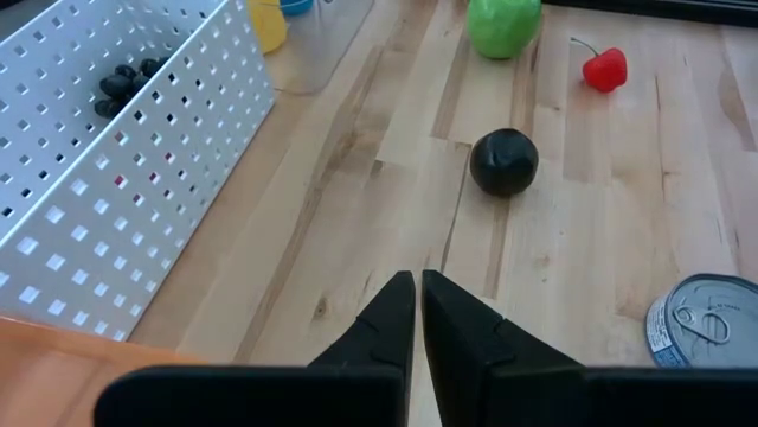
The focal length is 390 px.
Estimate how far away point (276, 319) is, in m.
0.289
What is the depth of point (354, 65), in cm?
45.0
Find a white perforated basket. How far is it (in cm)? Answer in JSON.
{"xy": [111, 183], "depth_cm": 23.9}
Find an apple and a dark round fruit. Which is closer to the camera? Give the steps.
Apple: at (501, 19), depth: about 40.2 cm
Dark round fruit: at (503, 153), depth: about 31.1 cm
Depths: 31.1 < 40.2
Closer: dark round fruit
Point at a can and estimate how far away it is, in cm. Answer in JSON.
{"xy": [701, 325], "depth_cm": 24.9}
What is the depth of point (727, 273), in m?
0.298
